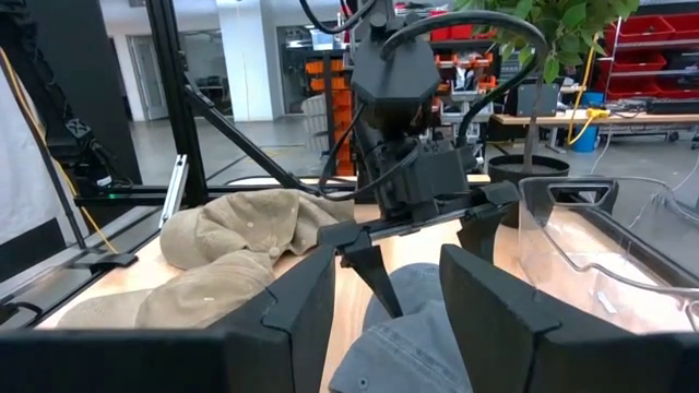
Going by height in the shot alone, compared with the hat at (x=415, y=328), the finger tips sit higher.
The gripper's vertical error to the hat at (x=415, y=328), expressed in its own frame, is 12.2 centimeters down.
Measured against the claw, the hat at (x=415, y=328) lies right.
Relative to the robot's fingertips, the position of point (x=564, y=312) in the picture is lower.
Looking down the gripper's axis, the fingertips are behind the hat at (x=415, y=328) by 10.9 centimeters.
